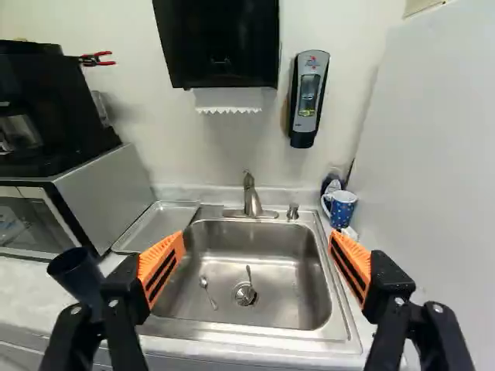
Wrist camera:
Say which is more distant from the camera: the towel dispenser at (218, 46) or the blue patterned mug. That would be the blue patterned mug.
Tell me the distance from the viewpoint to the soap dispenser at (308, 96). The depth is 60.0 centimeters.
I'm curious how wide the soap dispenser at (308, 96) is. 11.0 centimeters, roughly.
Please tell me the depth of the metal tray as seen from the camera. The camera is 80.8 centimeters from the metal tray.
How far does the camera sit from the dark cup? Depth: 43.4 centimeters.
